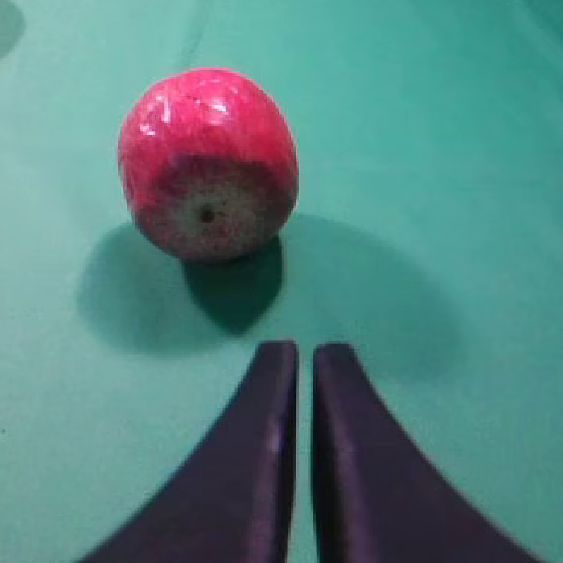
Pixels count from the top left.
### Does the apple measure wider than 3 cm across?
yes

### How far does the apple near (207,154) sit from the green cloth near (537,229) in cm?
about 17.0 cm

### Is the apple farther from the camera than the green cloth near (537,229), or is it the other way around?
the green cloth

